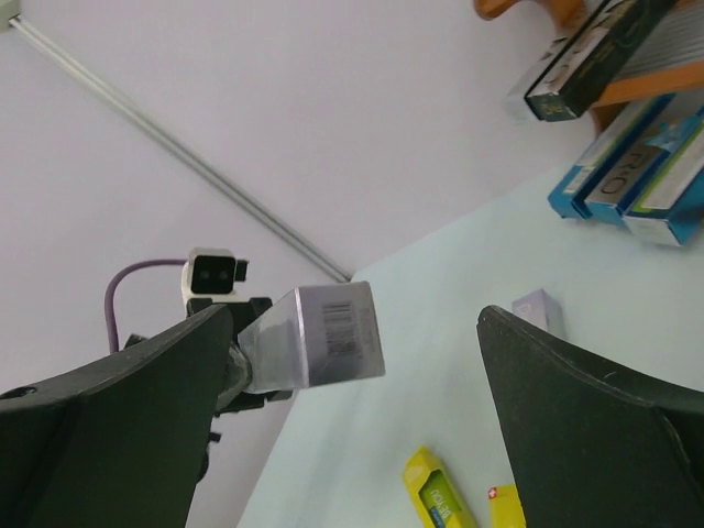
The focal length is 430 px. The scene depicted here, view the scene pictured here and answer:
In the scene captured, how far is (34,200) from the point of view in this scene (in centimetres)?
81.2

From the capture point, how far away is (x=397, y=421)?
622 mm

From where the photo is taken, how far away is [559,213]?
1.871 feet

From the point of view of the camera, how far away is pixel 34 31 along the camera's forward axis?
0.86 meters

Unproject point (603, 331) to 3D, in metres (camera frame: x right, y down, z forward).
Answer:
(0.259, 0.069, 0.448)

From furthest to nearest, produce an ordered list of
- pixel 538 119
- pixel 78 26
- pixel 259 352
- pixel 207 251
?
1. pixel 78 26
2. pixel 538 119
3. pixel 207 251
4. pixel 259 352

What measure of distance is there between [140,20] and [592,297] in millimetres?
858

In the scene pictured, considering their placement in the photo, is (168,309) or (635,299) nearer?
(635,299)

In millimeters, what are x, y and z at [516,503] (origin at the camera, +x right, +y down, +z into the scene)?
(139, 207, 371)

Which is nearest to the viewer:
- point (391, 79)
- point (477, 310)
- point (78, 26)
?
point (477, 310)

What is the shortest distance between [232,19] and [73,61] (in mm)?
429

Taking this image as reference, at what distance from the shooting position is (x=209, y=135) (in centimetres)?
93.3

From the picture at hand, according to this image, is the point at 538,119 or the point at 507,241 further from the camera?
the point at 507,241

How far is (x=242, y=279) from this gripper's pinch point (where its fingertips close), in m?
0.32

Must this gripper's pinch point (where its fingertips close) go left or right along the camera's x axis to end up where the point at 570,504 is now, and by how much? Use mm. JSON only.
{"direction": "right", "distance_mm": 45}

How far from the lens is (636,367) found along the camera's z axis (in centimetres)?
39.6

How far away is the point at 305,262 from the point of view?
1125mm

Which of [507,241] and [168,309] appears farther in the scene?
[168,309]

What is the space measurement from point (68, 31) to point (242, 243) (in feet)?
1.77

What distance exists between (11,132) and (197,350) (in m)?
0.98

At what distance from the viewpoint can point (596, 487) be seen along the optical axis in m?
0.08

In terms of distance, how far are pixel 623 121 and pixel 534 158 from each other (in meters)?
0.19

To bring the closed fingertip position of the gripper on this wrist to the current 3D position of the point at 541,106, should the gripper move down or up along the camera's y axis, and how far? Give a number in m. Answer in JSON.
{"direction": "up", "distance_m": 0.187}

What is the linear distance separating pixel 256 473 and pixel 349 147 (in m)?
0.69

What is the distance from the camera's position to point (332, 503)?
62.2 centimetres

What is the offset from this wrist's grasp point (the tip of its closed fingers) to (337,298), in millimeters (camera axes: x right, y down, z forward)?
(-7, -3, 35)

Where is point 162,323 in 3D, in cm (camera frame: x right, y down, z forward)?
(-39.9, 11.9, 87.7)
